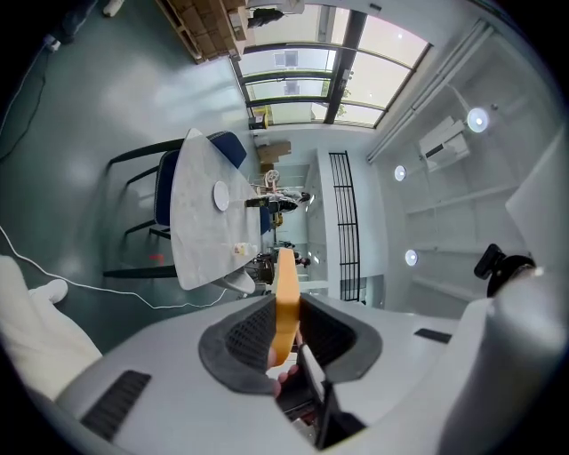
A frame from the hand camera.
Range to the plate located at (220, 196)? Depth: 637 millimeters.
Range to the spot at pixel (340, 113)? Depth: 3072 millimeters.
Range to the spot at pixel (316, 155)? Depth: 4764 millimeters.
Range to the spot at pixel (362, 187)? Depth: 4791 millimeters.
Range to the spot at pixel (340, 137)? Depth: 3780 millimeters.
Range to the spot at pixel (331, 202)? Depth: 4676 millimeters.
